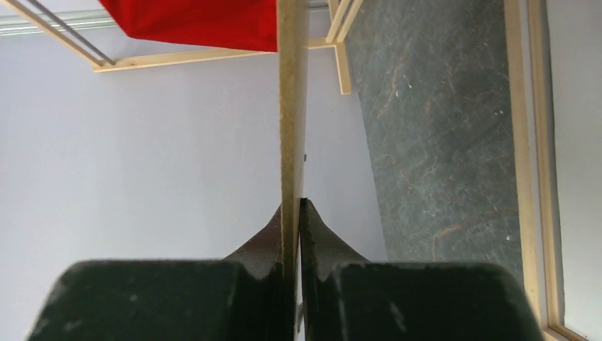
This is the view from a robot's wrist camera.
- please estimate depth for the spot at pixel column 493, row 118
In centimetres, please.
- 32 cm
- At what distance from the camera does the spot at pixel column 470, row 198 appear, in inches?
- 15 in
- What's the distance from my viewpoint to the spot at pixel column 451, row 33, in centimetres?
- 36 cm
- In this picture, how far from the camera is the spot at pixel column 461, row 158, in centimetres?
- 38 cm
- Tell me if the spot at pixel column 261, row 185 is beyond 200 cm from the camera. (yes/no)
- No
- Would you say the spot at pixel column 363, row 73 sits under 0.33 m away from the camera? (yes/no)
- No
